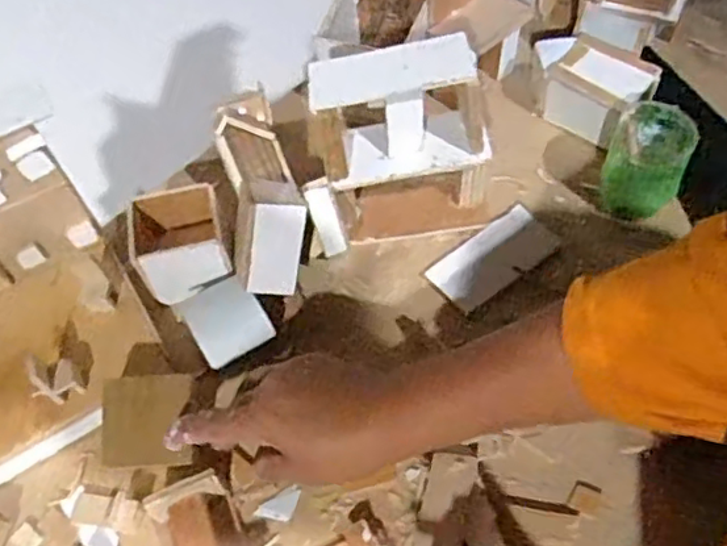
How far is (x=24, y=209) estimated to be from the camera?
528 mm

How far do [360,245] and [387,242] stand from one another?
0.021 metres

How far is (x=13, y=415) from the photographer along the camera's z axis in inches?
19.95

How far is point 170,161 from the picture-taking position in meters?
1.012

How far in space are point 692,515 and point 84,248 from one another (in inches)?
18.60

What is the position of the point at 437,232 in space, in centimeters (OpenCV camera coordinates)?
(5.8, -3.1, 59.1)

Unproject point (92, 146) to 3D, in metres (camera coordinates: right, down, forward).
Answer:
(-0.353, -0.162, 0.955)

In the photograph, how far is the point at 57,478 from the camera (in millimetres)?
505

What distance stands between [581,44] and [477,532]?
397 mm

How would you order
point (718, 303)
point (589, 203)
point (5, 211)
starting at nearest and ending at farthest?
point (718, 303) < point (5, 211) < point (589, 203)

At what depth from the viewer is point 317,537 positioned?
46.8 centimetres

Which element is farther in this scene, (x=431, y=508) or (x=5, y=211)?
(x=5, y=211)

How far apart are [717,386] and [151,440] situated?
0.337 m

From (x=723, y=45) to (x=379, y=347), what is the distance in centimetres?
42.9

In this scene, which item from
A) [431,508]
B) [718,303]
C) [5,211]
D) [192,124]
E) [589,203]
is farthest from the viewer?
[192,124]

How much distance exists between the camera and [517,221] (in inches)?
23.14

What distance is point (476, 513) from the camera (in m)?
0.451

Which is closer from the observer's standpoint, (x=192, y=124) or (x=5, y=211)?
(x=5, y=211)

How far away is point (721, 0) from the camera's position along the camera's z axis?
6.562ft

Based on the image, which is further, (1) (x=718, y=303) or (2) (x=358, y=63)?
(2) (x=358, y=63)

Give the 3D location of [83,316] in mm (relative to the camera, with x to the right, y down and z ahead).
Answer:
(-213, 34, 551)

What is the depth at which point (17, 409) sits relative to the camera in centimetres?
50.9

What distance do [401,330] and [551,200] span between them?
16.8 cm
